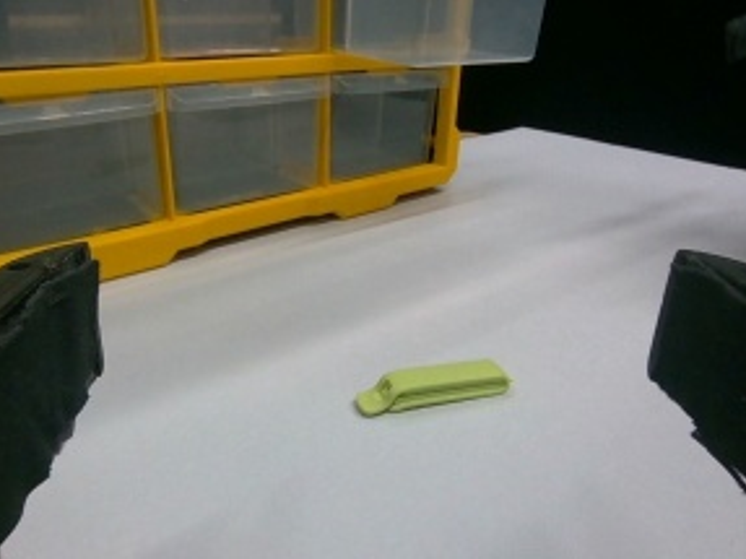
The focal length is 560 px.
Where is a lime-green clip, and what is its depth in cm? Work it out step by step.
Location: (453, 383)
Opposite edges: (361, 397), (502, 373)
Size in the image = √((502 - 361)² + (397 - 373)²) = 143 px
True size ≈ 6.0 cm
Depth = focal length × true size / size in the image = 560 × 6.0 / 143 = 23.5 cm
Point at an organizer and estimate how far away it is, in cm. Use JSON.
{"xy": [136, 94], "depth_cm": 31.1}
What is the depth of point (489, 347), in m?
0.27
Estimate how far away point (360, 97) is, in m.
0.41
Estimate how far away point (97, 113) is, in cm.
29.7
